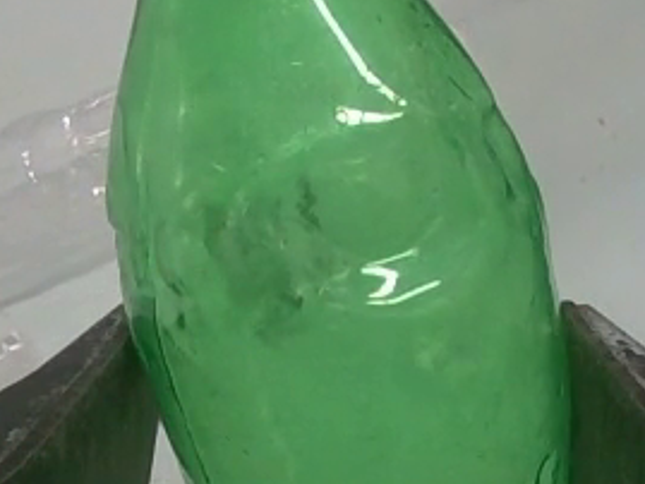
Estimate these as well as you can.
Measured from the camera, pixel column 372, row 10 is 109 millimetres away.
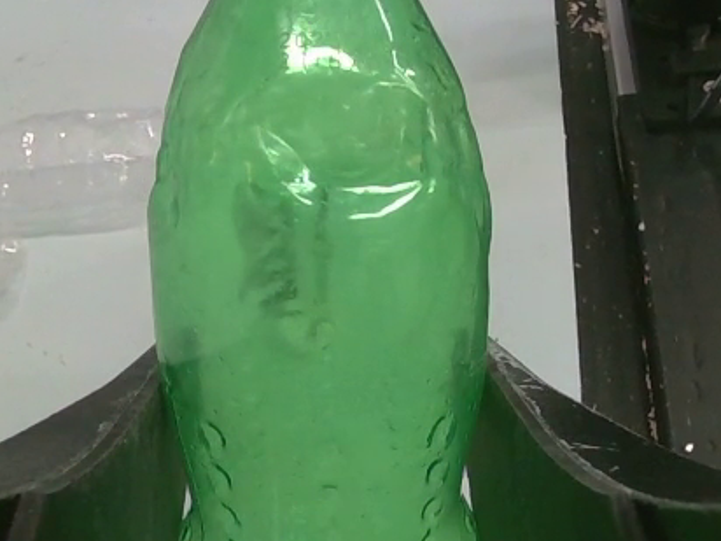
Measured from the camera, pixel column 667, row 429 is 288 millimetres away.
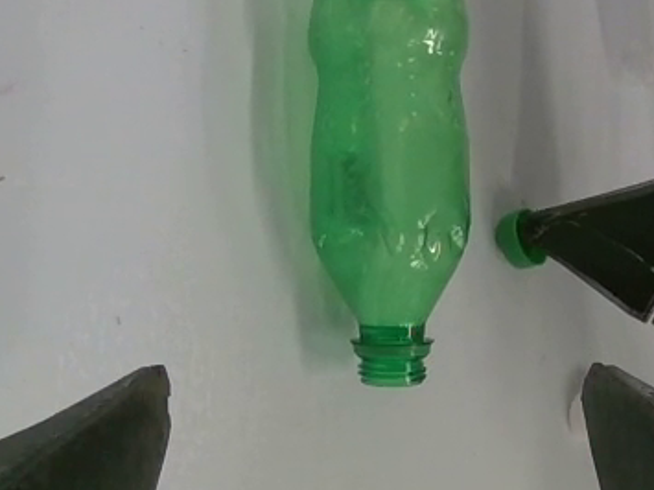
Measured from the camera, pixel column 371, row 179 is 262 millimetres away.
